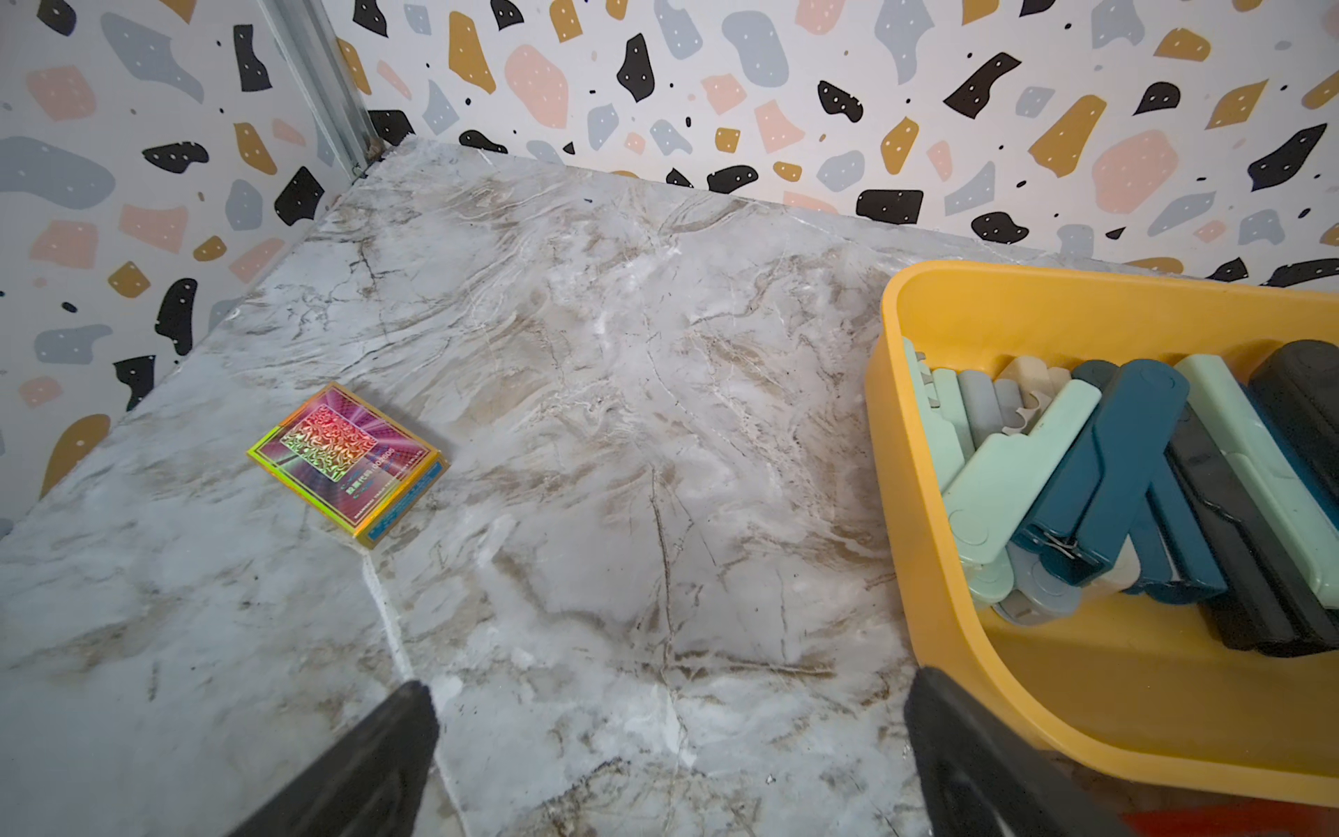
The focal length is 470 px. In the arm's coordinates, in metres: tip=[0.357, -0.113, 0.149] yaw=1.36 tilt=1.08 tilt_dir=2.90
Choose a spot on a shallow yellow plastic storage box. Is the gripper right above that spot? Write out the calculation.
Shallow yellow plastic storage box: at (934, 549)
Where the gripper would land: (642, 747)
Gap right in the picture ≈ 0.113 m
Gap up in the picture ≈ 0.059 m
Picture right, in the arm's axes = (cos(yaw), sin(yaw)) = (cos(1.36), sin(1.36)) = (0.209, 0.978)
Picture up, in the arm's axes = (-sin(yaw), cos(yaw)) = (-0.978, 0.209)
Move = gap right * picture right + gap up * picture up = 0.113 * (0.209, 0.978) + 0.059 * (-0.978, 0.209) = (-0.034, 0.123) m
New position = tip + move = (0.357, -0.113) + (-0.034, 0.123) = (0.323, 0.010) m
Distance to move = sqrt((-0.034)^2 + 0.123^2) = 0.128 m
Lined up (within 0.02 m)? 0.128 >= 0.02, so no
